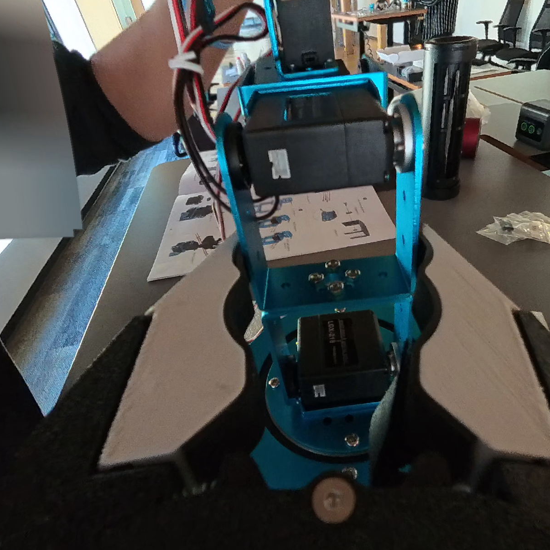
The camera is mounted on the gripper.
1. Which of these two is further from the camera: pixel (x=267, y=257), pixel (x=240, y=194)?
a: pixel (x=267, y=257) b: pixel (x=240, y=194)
a
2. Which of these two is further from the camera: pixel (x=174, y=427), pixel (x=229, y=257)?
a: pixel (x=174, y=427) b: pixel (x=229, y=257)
b
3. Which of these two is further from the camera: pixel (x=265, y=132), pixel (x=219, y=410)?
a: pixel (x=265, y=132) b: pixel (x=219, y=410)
a
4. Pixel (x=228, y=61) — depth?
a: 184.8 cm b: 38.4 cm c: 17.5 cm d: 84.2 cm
d
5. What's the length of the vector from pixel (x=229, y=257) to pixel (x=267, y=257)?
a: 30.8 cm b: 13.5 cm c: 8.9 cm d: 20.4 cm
a
